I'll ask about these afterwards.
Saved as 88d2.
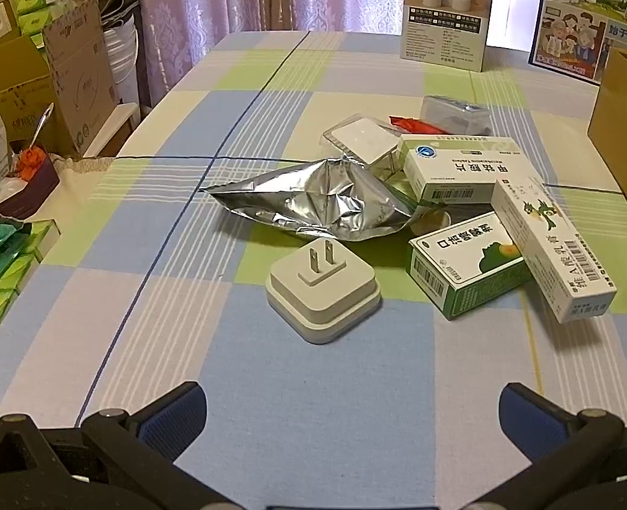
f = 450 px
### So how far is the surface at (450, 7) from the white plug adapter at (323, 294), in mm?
506 millimetres.

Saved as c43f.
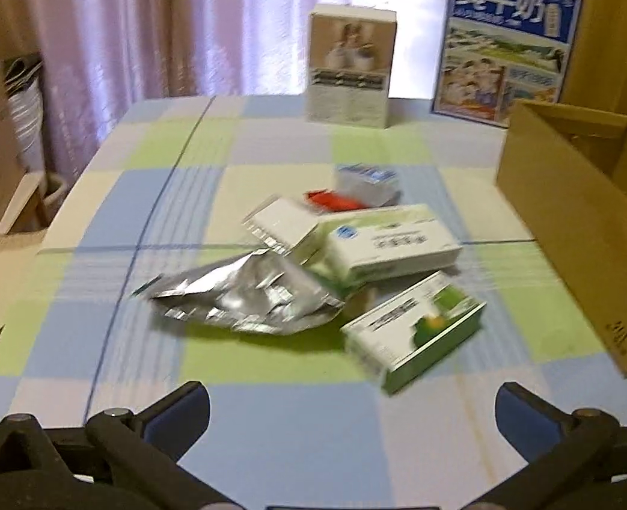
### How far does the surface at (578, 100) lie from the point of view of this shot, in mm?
828 millimetres.

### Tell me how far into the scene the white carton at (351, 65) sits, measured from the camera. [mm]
631 millimetres.

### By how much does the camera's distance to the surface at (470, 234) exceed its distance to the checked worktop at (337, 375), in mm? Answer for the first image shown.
41 millimetres.

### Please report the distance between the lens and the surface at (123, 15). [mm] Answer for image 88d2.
1220 millimetres.

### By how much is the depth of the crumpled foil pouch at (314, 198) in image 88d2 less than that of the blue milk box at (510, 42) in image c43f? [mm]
301 millimetres.

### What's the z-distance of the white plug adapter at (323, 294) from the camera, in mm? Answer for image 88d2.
279 millimetres.

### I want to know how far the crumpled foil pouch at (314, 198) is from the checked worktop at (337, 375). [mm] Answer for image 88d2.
132 millimetres.

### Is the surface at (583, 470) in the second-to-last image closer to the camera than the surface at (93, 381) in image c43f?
Yes.

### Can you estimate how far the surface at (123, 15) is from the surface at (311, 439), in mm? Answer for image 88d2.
1467 millimetres.

